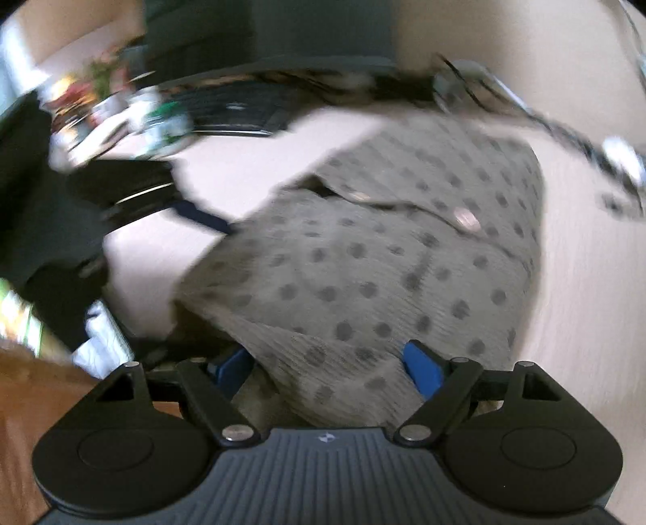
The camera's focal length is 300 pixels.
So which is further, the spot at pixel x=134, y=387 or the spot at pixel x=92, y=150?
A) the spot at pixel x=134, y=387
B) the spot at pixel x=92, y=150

B

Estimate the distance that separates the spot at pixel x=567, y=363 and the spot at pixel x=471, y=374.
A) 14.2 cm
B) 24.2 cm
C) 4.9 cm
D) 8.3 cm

A

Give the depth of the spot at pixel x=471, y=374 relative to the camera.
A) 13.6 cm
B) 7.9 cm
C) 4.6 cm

B

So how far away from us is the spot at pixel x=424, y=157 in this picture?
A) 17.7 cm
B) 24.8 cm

B

